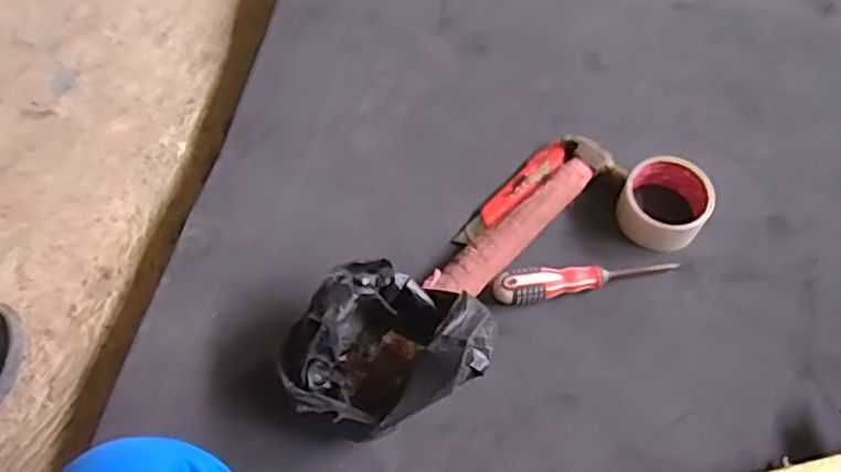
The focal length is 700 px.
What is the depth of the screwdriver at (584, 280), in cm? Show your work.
Edges: (491, 291), (680, 264)
Physical size parallel to the image plane ≈ 18.8 cm
Apparent size = sqrt((680 - 491)^2 + (291 - 264)^2) = 191 px
Distance = focal length * physical size / apparent size = 700 * 18.8 / 191 = 68.9 cm
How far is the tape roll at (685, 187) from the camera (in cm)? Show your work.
Edges: (616, 203), (715, 203)
Physical size parallel to the image plane ≈ 10.1 cm
Apparent size = 715 - 616 = 99 px
Distance = focal length * physical size / apparent size = 700 * 10.1 / 99 = 71.4 cm
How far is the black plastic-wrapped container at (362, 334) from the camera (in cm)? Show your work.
Edges: (318, 288), (482, 376)
Physical size parallel to the image plane ≈ 16.5 cm
Apparent size = sqrt((482 - 318)^2 + (376 - 288)^2) = 186 px
Distance = focal length * physical size / apparent size = 700 * 16.5 / 186 = 62.1 cm
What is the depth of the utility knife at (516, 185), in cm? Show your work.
Edges: (457, 244), (563, 143)
Physical size parallel to the image plane ≈ 15.6 cm
Apparent size = sqrt((563 - 457)^2 + (244 - 143)^2) = 146 px
Distance = focal length * physical size / apparent size = 700 * 15.6 / 146 = 74.8 cm
